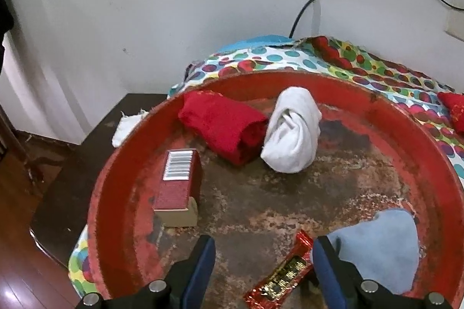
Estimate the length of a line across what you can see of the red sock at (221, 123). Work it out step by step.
True size ≈ 5.0 cm
Edges: (209, 147), (234, 100)
Size in the image = sqrt((234 - 209)^2 + (147 - 100)^2) = 53 px
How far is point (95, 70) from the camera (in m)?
0.57
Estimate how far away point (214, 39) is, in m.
0.44
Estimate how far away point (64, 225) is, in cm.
33.4
